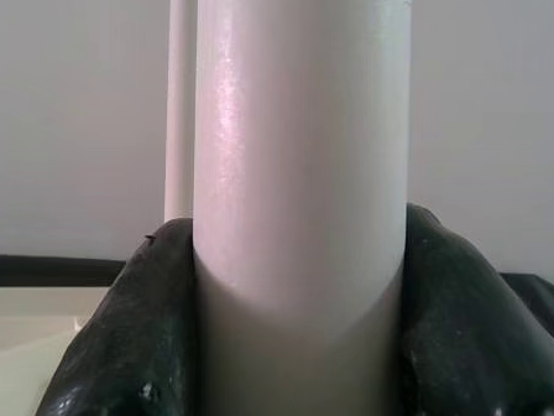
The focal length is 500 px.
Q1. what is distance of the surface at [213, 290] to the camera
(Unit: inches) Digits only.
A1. 2.8

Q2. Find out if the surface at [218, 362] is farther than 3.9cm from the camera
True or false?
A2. True.

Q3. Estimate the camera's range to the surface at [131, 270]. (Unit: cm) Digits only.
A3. 7.2

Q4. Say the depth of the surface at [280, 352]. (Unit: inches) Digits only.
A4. 2.6

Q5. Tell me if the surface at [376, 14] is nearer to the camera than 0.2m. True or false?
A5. True.

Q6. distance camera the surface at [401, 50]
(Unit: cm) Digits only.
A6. 7.1

